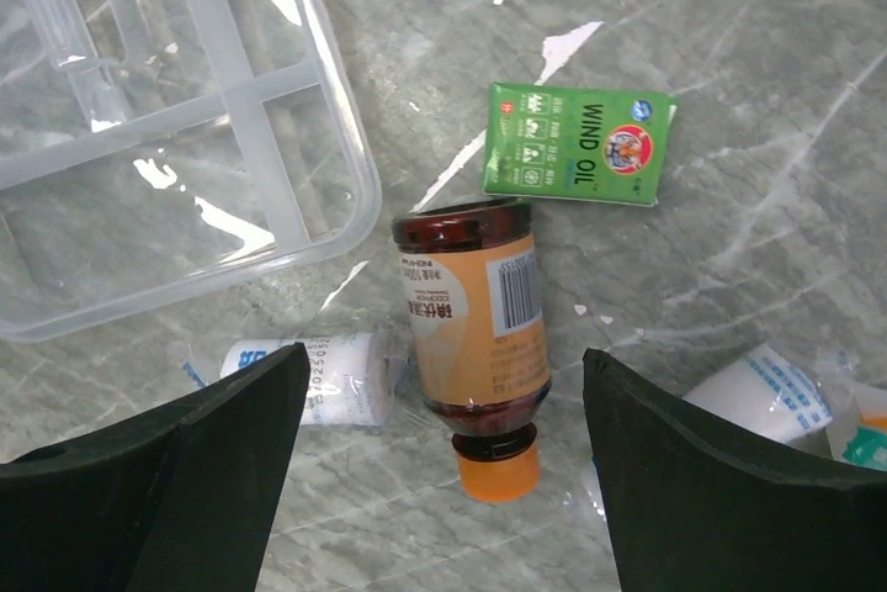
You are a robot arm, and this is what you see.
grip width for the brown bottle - 4 centimeters
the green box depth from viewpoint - 17 centimeters
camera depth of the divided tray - 20 centimeters
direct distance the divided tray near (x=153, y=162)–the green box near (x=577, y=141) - 15 centimeters
